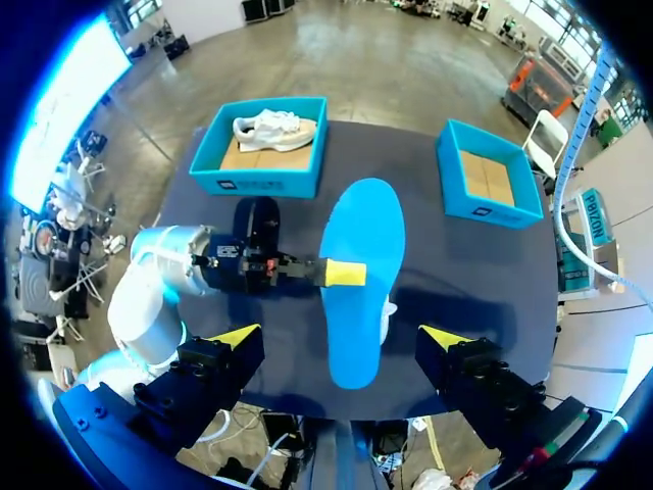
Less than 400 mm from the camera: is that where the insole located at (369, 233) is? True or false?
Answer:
true
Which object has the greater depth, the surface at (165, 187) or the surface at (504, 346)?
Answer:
In terms of distance to the camera, between the surface at (165, 187) and the surface at (504, 346) the larger belongs to the surface at (165, 187).
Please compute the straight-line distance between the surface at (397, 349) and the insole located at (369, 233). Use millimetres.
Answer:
The distance separating the surface at (397, 349) and the insole located at (369, 233) is roughly 439 mm.
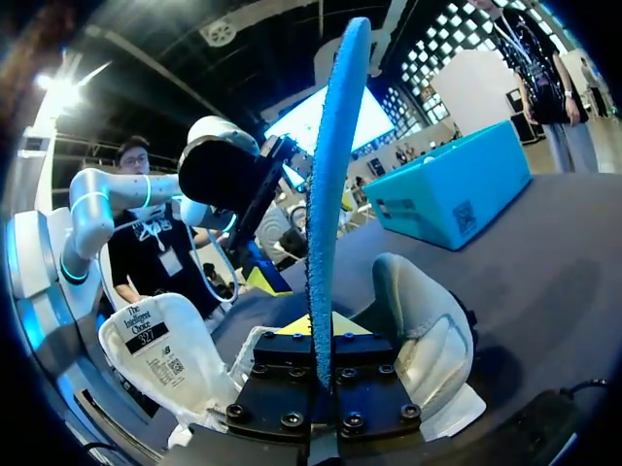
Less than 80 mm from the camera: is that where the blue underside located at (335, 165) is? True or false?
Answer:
true
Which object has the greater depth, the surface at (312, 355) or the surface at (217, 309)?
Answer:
In terms of distance to the camera, between the surface at (312, 355) and the surface at (217, 309) the larger belongs to the surface at (217, 309).
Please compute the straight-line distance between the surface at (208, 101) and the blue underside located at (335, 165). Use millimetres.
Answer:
The distance separating the surface at (208, 101) and the blue underside located at (335, 165) is roughly 5734 mm.
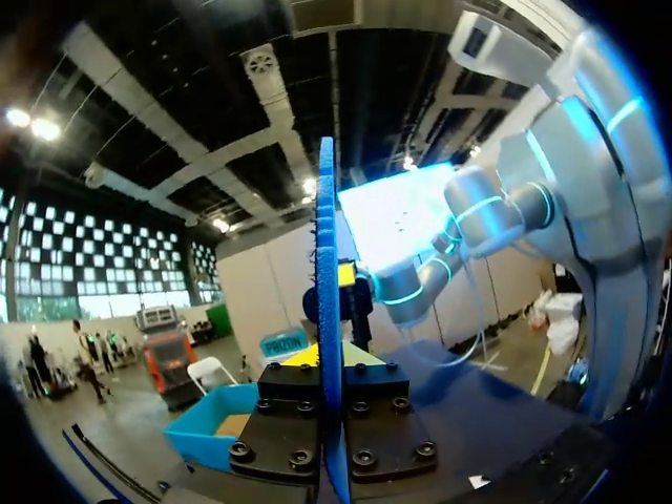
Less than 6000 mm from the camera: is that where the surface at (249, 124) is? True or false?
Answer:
true
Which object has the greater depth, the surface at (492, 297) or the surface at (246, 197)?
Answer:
In terms of distance to the camera, between the surface at (492, 297) and the surface at (246, 197) the larger belongs to the surface at (246, 197).
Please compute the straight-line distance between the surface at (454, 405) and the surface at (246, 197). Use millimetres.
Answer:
The distance separating the surface at (454, 405) and the surface at (246, 197) is roughly 6869 mm.
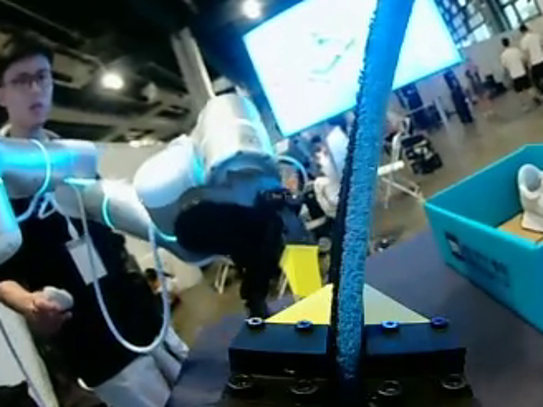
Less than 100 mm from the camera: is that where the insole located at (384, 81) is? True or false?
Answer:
true
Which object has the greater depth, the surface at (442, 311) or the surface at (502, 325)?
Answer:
In terms of distance to the camera, between the surface at (442, 311) and the surface at (502, 325) the larger belongs to the surface at (442, 311).
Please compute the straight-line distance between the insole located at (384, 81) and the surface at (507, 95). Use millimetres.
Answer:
The distance separating the insole located at (384, 81) and the surface at (507, 95) is roughly 6748 mm.
